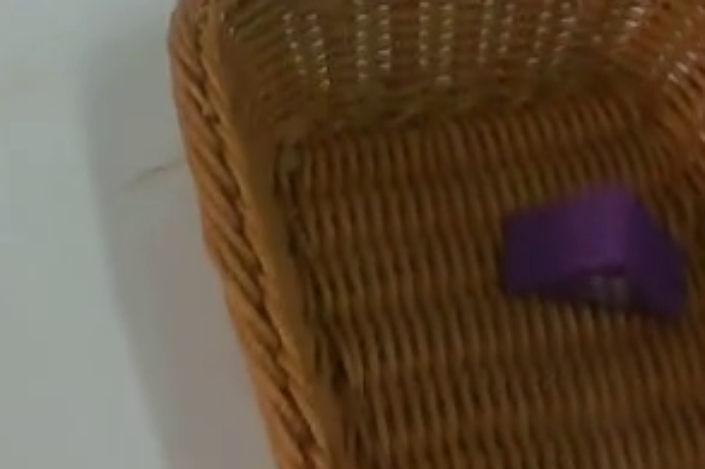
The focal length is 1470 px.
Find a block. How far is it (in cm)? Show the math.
Pixel: (588, 251)
Opposite edges: (504, 229), (689, 260)
Span in pixels = sqrt((689 - 504)^2 + (260 - 229)^2) = 188 px
Physical span ≈ 6.3 cm
Distance from the camera = focal length * physical span / span in pixels = 1470 * 6.3 / 188 = 49.3 cm
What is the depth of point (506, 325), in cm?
47.2
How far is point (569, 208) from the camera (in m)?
0.471
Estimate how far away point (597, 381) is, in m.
0.466
